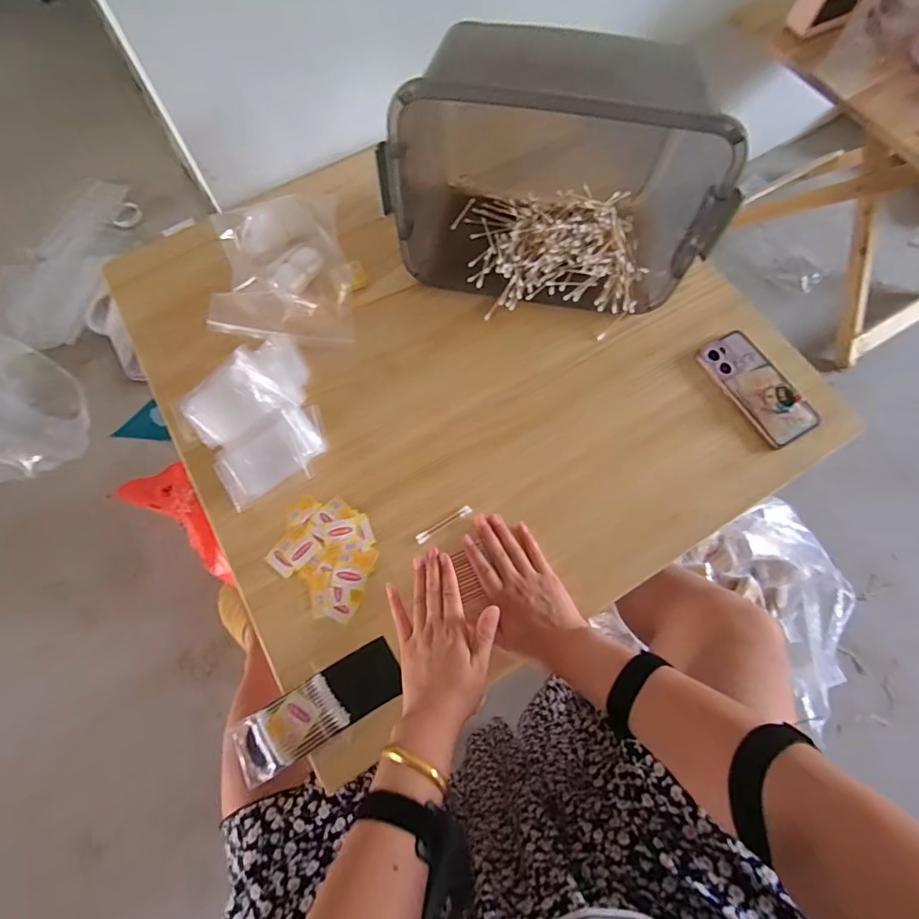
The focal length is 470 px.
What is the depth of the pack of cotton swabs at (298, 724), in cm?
48.9
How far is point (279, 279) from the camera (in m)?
0.636
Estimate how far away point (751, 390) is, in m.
0.606
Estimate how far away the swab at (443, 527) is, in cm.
55.9
